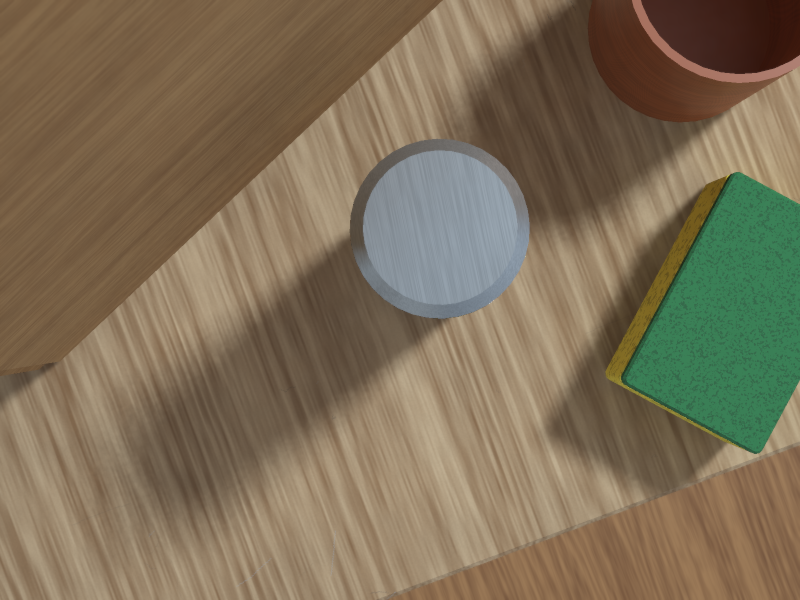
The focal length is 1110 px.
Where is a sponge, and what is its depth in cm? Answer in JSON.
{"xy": [722, 316], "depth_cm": 41.6}
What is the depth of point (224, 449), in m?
0.455
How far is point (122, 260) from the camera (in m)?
0.394
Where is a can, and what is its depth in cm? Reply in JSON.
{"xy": [439, 228], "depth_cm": 32.1}
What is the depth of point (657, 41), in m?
0.376
